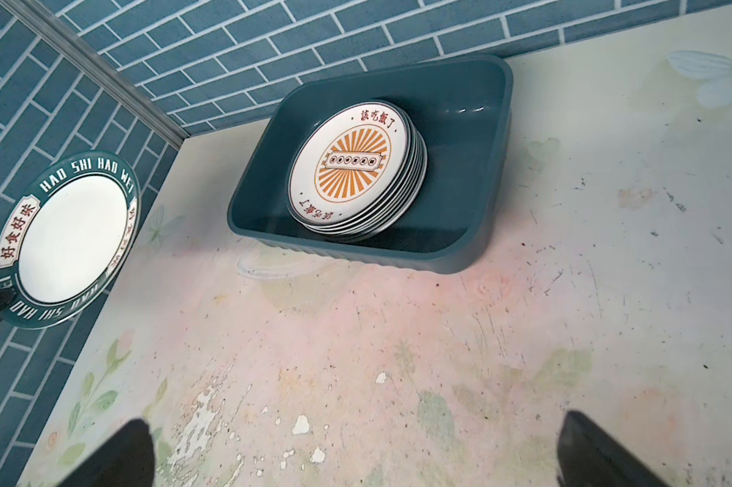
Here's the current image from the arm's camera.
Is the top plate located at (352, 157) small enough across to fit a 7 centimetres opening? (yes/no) no
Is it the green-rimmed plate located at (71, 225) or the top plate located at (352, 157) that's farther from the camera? the top plate
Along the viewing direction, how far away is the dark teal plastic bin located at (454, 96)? 20.8 inches
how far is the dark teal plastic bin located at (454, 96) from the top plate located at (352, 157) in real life 5.9 inches
